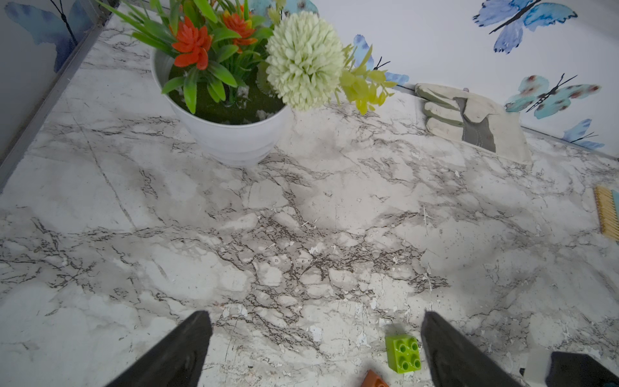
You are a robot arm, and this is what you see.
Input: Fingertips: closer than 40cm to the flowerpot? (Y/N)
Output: Y.
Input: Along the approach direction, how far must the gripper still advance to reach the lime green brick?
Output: 9.1cm forward.
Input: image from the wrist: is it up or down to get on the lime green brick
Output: The gripper should go down.
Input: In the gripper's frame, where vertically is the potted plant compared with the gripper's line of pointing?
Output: Just 6.3cm up.
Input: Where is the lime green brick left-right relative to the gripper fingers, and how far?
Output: About 10.7cm to the right.
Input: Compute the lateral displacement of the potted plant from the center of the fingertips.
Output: I'd say 9.0cm to the left.
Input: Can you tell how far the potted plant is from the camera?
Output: Depth: 22.2cm.
